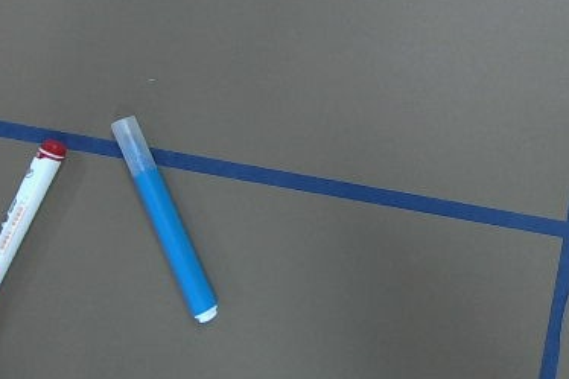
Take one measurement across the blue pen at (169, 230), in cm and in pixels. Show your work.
Actual span ≈ 13.4 cm
Endpoints: (120, 119), (209, 319)
Span in the image = √((209 − 120)² + (319 − 119)²) = 219 px
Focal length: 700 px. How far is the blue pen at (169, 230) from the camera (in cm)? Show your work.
Distance = focal length × actual span / span in the image = 700 × 13.4 / 219 = 42.8 cm
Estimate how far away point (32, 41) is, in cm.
44.5
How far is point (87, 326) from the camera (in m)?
0.437
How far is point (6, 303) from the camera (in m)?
0.438
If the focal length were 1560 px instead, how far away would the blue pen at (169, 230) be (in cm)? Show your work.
Distance = focal length × actual span / span in the image = 1560 × 13.4 / 219 = 95.5 cm
